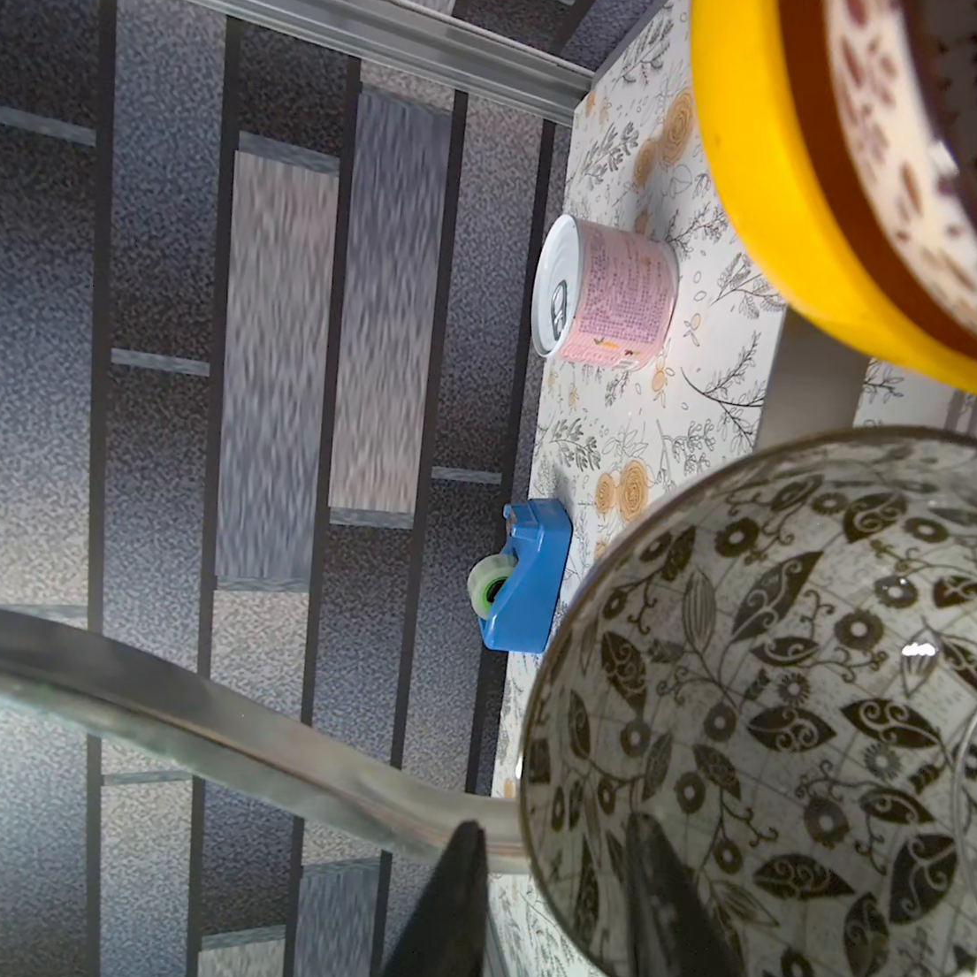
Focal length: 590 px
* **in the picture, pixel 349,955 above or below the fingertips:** below
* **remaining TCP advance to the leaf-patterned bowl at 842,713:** 5.4 cm
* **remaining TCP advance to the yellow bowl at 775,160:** 2.9 cm
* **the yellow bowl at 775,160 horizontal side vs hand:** right
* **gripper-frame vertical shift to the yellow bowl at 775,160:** 9.2 cm up
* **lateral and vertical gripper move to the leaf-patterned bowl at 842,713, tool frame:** 7.5 cm right, then 2.4 cm down
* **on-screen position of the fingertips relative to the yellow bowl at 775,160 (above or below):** below
